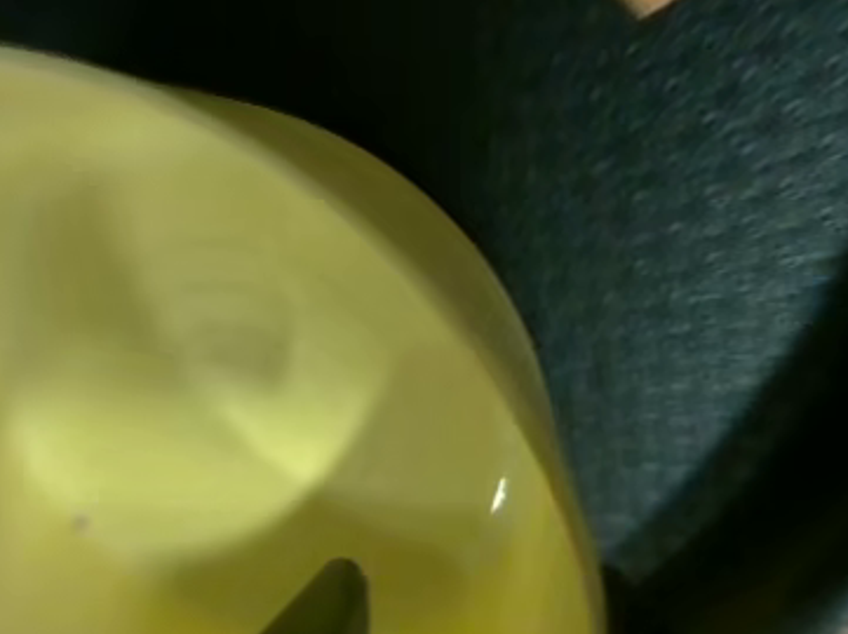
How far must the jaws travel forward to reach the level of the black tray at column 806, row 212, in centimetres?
About 2.4 centimetres.
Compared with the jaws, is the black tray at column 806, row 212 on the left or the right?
Right.
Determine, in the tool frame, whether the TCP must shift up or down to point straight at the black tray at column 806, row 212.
Up.
